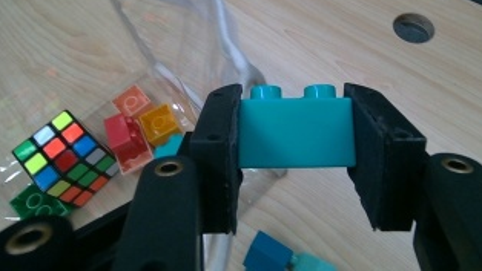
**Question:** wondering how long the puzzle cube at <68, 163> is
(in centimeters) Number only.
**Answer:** 7.5

